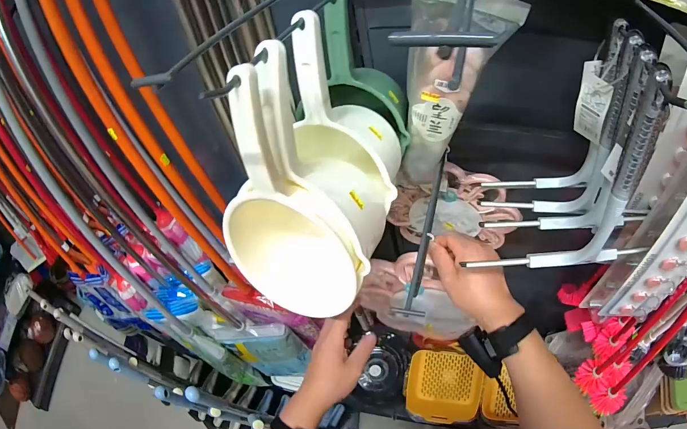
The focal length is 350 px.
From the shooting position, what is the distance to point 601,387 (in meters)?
0.582

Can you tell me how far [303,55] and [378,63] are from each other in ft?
0.783

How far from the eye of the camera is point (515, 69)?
19.03 inches

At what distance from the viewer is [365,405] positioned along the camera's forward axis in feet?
3.695

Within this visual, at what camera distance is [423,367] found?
1.042 meters

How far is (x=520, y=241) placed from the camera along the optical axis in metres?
0.888

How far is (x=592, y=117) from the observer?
0.253 m

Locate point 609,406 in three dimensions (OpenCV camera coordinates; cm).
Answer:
(59.9, 46.2, 54.5)

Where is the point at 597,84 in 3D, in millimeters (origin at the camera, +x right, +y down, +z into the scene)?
(215, -115, 228)

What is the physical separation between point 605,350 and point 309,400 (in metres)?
0.730

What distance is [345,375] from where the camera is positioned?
42.4 cm

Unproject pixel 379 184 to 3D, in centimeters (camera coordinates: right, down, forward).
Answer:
(4.1, -3.4, 39.3)

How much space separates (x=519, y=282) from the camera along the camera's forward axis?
101.8cm

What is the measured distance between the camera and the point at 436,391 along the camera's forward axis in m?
1.014
